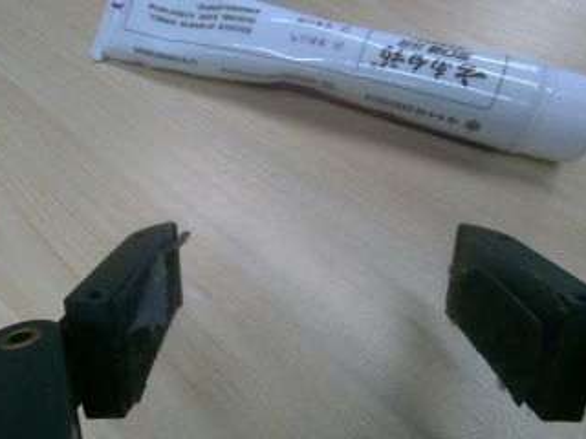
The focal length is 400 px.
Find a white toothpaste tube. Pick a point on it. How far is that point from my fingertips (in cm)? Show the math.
Where the fingertips would meet: at (309, 242), depth ≈ 11.2 cm
White toothpaste tube: at (522, 107), depth ≈ 12.2 cm
Forward = object depth − fingertip depth = 12.2 − 11.2 = 1.0 cm
Right of the fingertips ≈ 6.7 cm
Down from the fingertips ≈ -4.1 cm
Total distance = √(forward² + right² + down²) = √(1.0² + 6.7² + (-4.1)²) = 7.9 cm
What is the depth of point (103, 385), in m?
0.065
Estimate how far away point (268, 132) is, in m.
0.156
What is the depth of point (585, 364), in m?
0.063
